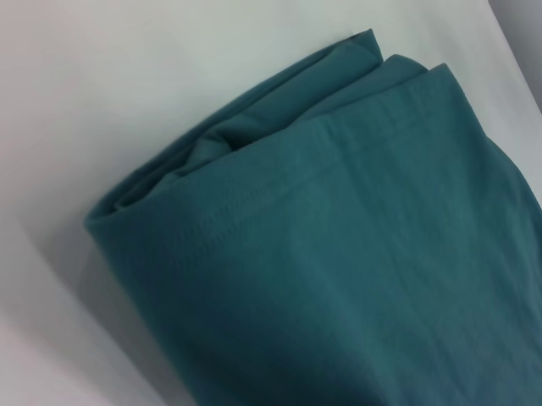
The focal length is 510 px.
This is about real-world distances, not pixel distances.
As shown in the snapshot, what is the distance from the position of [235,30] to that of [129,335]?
6.34 inches

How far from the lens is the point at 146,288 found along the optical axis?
0.162 metres

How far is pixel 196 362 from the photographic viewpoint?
0.169m

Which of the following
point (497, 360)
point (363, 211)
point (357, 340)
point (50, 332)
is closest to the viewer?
point (50, 332)

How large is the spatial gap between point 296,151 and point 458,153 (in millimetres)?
131

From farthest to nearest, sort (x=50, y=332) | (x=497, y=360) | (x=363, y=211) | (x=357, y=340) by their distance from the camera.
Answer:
1. (x=497, y=360)
2. (x=363, y=211)
3. (x=357, y=340)
4. (x=50, y=332)

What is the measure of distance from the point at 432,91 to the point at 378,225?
0.101 m

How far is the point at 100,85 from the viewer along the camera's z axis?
19.5 cm

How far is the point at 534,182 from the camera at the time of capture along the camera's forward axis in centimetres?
51.3

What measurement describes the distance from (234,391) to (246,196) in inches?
2.54

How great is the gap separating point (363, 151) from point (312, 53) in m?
0.098

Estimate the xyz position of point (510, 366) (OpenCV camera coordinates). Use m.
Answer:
(0.124, 0.081, 0.264)

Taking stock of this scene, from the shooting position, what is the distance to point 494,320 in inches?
10.51

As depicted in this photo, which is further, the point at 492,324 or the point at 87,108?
the point at 492,324

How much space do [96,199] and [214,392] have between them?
7.7 centimetres

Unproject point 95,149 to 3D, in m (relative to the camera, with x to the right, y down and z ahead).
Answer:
(-0.061, -0.020, 0.185)

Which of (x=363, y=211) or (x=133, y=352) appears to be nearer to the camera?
(x=133, y=352)

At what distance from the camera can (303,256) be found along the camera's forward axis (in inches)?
7.14

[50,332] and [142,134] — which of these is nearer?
[50,332]

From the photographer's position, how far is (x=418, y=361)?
21.1 cm

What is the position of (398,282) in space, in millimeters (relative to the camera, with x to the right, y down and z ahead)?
(57, 33, 222)

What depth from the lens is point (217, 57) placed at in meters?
0.244

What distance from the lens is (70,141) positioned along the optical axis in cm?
17.9
